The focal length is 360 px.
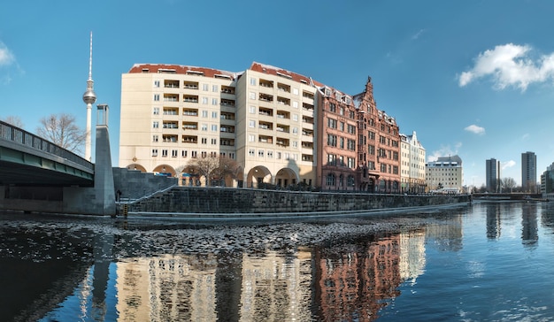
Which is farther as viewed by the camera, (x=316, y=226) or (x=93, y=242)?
(x=316, y=226)

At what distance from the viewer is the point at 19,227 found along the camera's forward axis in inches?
1185

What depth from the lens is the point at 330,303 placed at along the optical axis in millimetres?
10461

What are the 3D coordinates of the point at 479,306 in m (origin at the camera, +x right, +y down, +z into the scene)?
(6.16, 4.44, 10.90)

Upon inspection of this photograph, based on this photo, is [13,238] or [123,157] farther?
[123,157]

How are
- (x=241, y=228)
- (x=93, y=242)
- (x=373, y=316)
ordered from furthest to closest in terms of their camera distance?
(x=241, y=228) → (x=93, y=242) → (x=373, y=316)

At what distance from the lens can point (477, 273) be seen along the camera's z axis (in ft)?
51.0

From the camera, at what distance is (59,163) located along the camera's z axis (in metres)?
33.5

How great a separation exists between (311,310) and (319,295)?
158cm

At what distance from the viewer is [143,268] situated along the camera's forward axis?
49.6 ft

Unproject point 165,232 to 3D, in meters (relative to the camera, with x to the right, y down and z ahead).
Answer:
(-9.13, 5.85, 29.38)

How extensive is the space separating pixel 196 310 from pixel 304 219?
40.0 meters

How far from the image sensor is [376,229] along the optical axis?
3522cm

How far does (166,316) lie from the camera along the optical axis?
9172 mm

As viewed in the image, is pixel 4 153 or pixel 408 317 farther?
pixel 4 153

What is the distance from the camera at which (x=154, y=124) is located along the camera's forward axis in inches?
3130

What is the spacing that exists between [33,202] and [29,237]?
28.4m

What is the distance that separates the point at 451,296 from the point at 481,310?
1.25 metres

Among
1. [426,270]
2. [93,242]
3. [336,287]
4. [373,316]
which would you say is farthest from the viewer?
[93,242]

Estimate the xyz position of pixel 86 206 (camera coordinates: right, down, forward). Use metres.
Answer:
(-23.24, 5.55, 43.56)

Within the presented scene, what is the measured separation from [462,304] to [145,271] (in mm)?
11615

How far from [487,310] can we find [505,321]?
0.86 meters

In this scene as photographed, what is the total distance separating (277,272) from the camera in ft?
48.1
